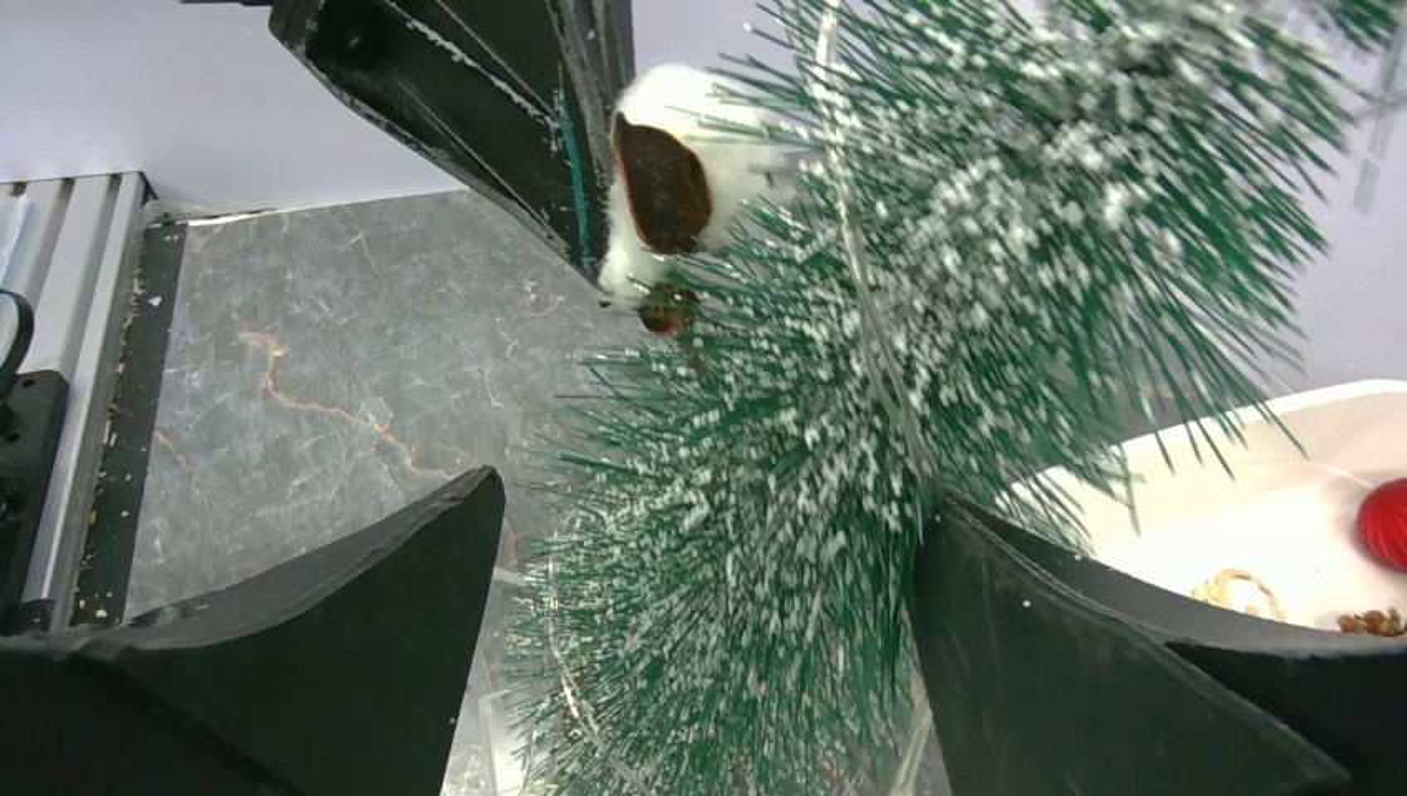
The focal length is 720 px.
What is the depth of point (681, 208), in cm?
14.0
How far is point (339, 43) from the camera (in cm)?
14.7
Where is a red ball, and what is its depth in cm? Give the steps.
Pixel: (1384, 504)
Edges: (1381, 485), (1381, 561)
Size in the image = 561 - 485 = 76 px
True size ≈ 4.3 cm
Depth = focal length · true size / size in the image = 720 · 4.3 / 76 = 40.7 cm
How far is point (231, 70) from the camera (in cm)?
51.6
